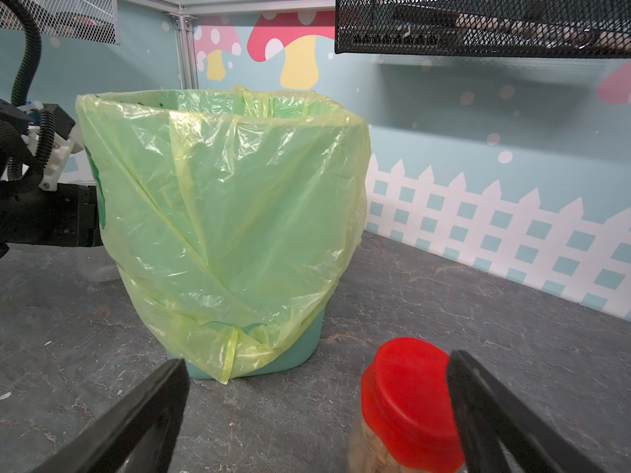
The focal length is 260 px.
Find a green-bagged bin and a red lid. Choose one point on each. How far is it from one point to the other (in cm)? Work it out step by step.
Green-bagged bin: pixel (226, 213), depth: about 17.6 cm
Red lid: pixel (406, 393), depth: about 16.3 cm
Gap in the image plane: about 15.5 cm
Depth gap = 17.6 - 16.3 = 1.3 cm
Total distance = sqrt(gap in the image plane^2 + depth gap^2) = sqrt(15.5^2 + 1.3^2) = 15.6 cm
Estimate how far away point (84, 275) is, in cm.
42.3
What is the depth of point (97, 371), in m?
0.29
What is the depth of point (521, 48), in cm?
30.9
